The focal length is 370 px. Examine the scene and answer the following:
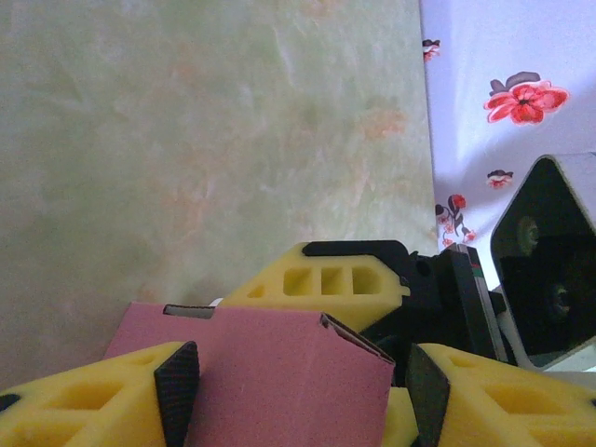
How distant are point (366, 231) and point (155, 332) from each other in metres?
0.291

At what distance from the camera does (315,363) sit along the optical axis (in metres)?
0.082

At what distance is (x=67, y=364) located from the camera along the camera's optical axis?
0.482ft

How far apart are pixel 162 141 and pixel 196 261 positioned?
6.6cm

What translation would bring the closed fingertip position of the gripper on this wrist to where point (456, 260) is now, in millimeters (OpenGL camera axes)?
(58, 16, -41)

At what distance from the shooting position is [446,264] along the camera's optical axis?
13.6 cm

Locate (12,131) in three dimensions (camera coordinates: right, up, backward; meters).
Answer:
(-0.103, 0.033, -0.130)

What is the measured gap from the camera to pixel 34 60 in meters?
0.136

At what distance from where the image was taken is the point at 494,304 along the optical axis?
134mm

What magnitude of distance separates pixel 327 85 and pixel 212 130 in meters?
0.150

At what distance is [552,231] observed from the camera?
90mm

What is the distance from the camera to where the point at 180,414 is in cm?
8.3

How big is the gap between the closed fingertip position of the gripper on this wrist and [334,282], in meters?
0.038

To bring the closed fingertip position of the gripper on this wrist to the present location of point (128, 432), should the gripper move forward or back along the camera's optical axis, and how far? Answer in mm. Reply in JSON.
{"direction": "back", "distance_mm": 36}

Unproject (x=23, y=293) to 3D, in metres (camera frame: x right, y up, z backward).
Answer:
(-0.101, -0.026, -0.134)

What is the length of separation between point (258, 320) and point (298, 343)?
1.6 centimetres

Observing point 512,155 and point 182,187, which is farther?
point 512,155

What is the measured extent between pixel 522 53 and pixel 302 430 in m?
0.710

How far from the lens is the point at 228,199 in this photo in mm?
222

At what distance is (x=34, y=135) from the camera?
0.136 meters

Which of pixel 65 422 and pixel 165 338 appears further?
pixel 165 338

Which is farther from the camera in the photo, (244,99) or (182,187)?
(244,99)

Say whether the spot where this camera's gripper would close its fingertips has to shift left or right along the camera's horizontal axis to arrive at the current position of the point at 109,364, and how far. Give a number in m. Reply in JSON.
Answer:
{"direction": "left", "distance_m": 0.040}

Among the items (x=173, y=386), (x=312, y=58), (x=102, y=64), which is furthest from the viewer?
(x=312, y=58)

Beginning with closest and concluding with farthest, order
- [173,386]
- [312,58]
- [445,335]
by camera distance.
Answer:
1. [173,386]
2. [445,335]
3. [312,58]

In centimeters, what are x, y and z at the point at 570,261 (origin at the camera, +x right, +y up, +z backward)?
(6.4, -0.9, -8.4)

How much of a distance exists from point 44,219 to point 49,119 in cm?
3.9
